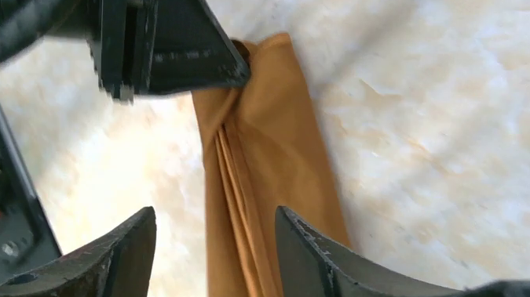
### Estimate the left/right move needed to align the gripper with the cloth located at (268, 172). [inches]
The left/right gap between the gripper fingers and the cloth located at (268, 172) measures 1.3 inches to the right.

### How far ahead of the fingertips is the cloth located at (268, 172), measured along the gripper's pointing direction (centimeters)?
Moving straight along its axis, the tool tip reaches the level of the cloth located at (268, 172) after 6.3 centimeters.

